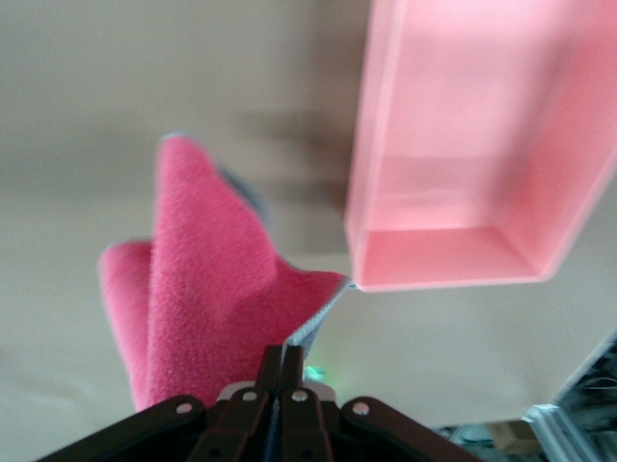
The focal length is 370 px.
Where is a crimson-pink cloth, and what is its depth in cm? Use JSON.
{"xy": [198, 297], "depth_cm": 17.6}
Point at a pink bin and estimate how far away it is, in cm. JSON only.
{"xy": [483, 167], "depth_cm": 45.8}
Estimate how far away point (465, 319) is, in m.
0.637
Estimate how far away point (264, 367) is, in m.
0.138
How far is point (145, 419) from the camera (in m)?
0.104
